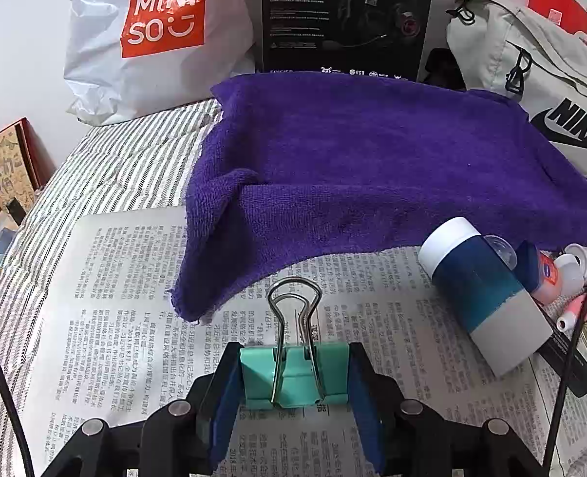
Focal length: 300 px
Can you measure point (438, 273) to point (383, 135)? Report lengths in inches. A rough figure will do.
6

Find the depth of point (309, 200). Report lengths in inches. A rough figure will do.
5

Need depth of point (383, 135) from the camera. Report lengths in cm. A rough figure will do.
25

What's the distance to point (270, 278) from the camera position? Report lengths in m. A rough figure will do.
0.15

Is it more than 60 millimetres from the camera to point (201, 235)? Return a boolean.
true

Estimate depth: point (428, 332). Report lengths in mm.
128

